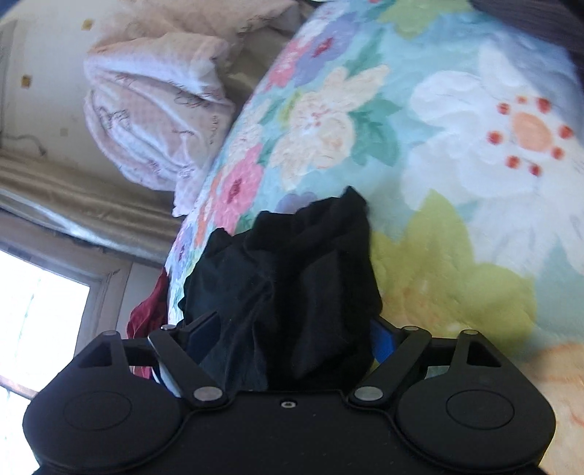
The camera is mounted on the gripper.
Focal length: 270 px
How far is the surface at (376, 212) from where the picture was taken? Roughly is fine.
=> It's roughly 0.15 meters from the lens.
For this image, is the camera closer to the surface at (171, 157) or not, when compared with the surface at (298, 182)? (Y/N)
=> N
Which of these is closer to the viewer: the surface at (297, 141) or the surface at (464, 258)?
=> That's the surface at (464, 258).
